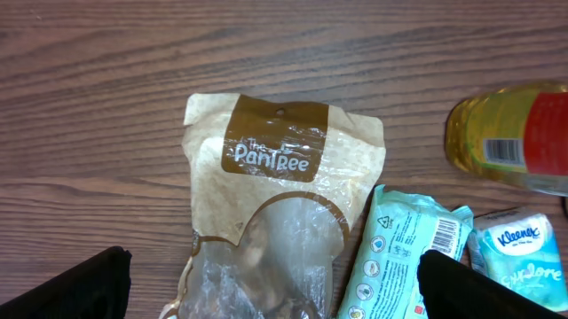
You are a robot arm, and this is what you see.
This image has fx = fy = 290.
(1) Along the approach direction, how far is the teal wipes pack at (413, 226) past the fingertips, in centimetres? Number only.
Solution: 10.4
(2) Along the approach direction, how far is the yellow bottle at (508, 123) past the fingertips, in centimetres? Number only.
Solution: 8.8
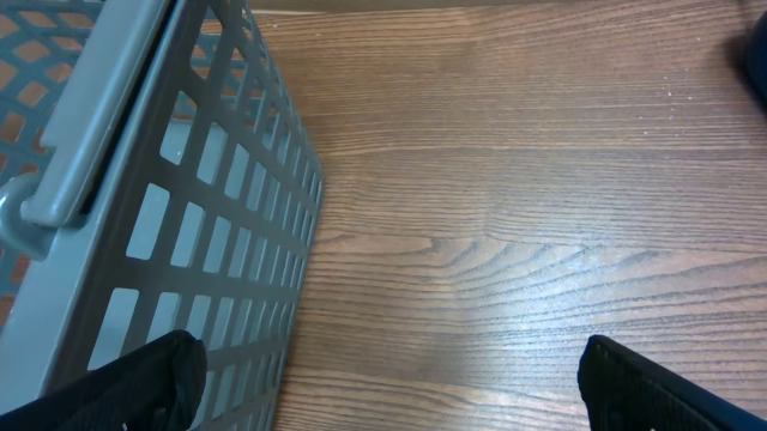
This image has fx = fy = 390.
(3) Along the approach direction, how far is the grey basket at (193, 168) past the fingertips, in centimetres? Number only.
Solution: 7.1
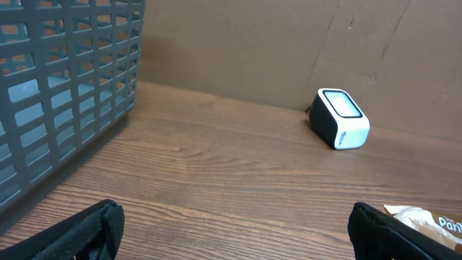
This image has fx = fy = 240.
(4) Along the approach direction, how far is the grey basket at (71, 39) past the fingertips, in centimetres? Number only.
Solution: 16.5
